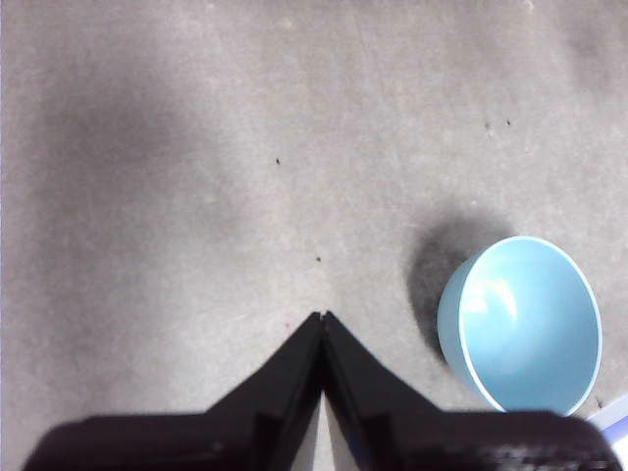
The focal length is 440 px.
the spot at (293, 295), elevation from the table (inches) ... 0.0
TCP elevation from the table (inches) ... 6.3
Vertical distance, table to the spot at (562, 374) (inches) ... 1.5
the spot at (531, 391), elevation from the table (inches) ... 1.0
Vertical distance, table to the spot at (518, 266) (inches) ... 1.0
